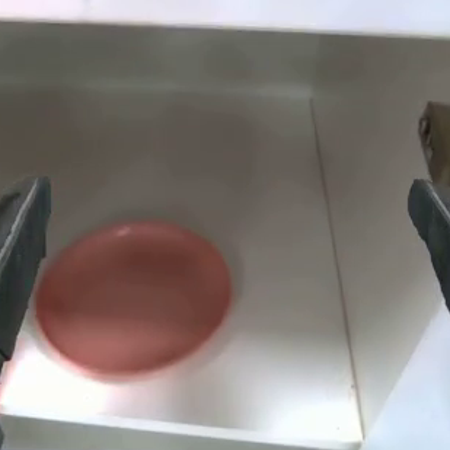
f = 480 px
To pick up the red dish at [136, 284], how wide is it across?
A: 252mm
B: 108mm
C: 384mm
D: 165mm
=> D
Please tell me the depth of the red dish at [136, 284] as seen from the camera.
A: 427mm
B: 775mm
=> A
